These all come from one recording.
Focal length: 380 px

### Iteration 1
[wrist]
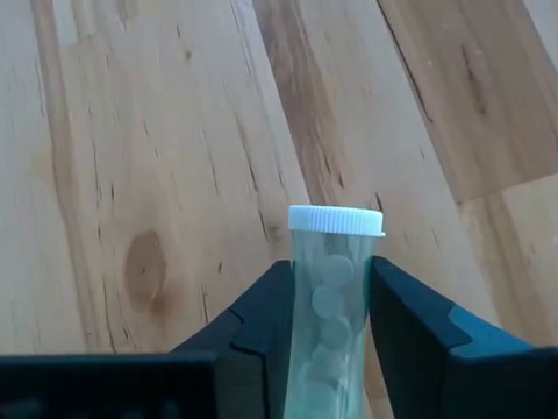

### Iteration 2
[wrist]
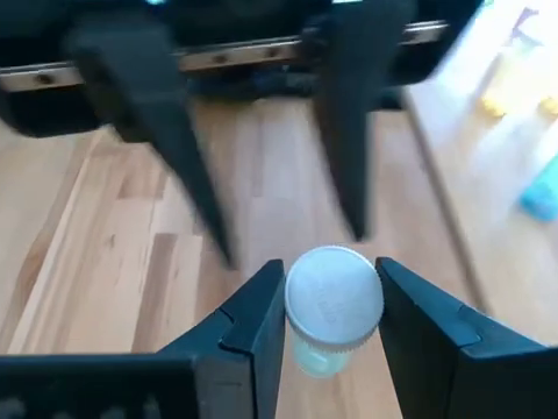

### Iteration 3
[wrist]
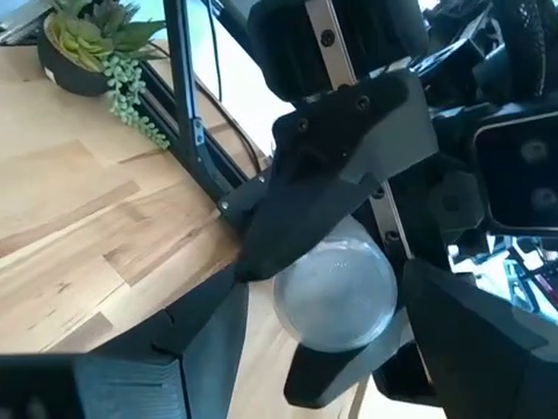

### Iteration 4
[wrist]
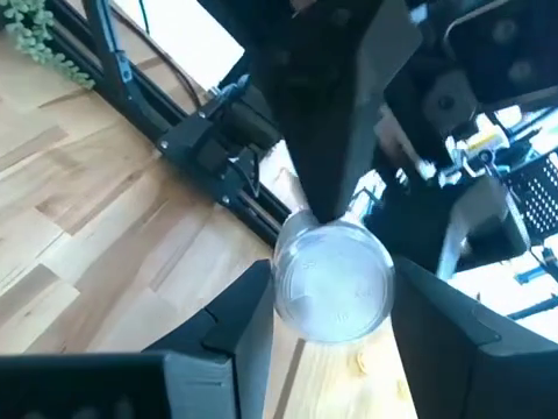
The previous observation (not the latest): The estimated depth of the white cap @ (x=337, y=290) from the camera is 11 cm.
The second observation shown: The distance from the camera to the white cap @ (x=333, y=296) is 9 cm.
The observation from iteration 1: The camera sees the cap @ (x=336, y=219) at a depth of 9 cm.
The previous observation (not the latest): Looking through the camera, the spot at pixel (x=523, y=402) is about 6 cm away.
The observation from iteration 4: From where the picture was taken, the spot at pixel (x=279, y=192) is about 63 cm away.
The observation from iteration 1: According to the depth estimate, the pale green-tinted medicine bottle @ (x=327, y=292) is 10 cm from the camera.
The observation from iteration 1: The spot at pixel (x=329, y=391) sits 10 cm from the camera.
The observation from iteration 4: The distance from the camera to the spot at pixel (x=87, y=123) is 46 cm.
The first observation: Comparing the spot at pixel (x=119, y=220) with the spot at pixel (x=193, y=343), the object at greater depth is the spot at pixel (x=119, y=220).
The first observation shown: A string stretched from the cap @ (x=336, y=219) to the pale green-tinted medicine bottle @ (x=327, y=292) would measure 2 cm.
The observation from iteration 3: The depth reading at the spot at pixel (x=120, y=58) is 46 cm.
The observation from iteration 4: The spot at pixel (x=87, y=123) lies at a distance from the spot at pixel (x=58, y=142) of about 5 cm.
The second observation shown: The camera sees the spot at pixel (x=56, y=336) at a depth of 29 cm.
